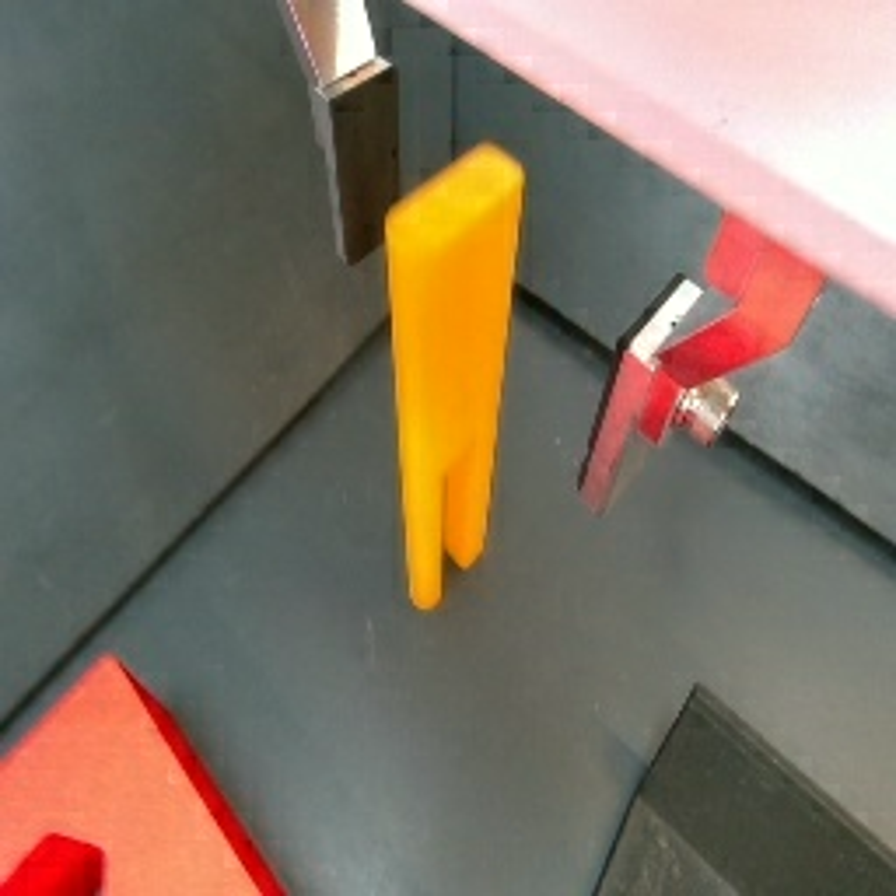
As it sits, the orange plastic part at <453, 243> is 15.3 centimetres tall.
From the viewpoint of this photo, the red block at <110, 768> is 17.2 centimetres away.
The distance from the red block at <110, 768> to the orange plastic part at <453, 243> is 16.1 centimetres.
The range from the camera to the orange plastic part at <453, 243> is 13.3 centimetres.
